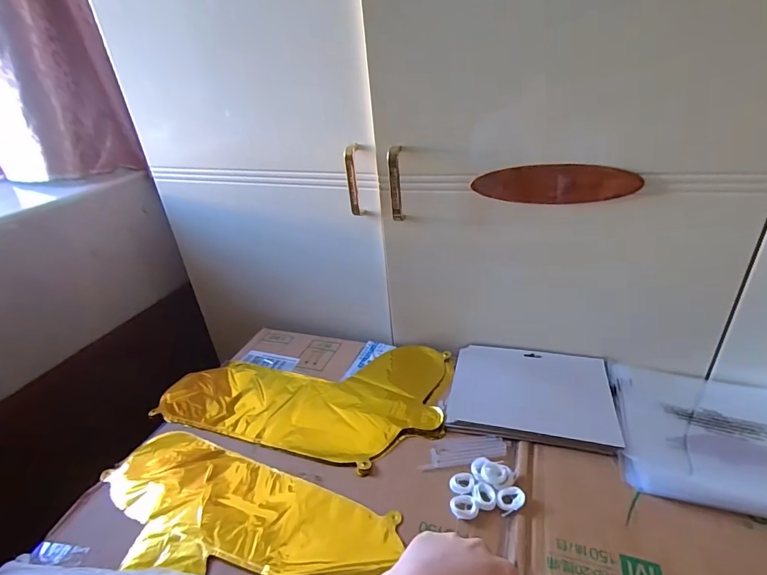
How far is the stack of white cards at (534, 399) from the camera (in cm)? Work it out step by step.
Endpoints: (445, 404), (621, 431)
Physical span ≈ 24.4 cm
Span in the image = √((621 − 445)² + (431 − 404)²) = 178 px
Focal length ≈ 420 px
Distance = focal length × physical span / span in the image = 420 × 24.4 / 178 = 57.6 cm
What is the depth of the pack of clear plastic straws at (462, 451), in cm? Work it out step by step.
Endpoints: (421, 465), (506, 454)
Physical span ≈ 10.3 cm
Span in the image = √((506 − 421)² + (465 − 454)²) = 86 px
Distance = focal length × physical span / span in the image = 420 × 10.3 / 86 = 50.3 cm
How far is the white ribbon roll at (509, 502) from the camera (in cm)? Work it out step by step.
Endpoints: (511, 486), (511, 514)
Physical span ≈ 3.0 cm
Span in the image = 514 − 486 = 28 px
Distance = focal length × physical span / span in the image = 420 × 3.0 / 28 = 45.0 cm
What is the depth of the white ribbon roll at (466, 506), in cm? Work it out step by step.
Endpoints: (449, 507), (478, 507)
Physical span ≈ 3.0 cm
Span in the image = 478 − 449 = 29 px
Distance = focal length × physical span / span in the image = 420 × 3.0 / 29 = 43.4 cm
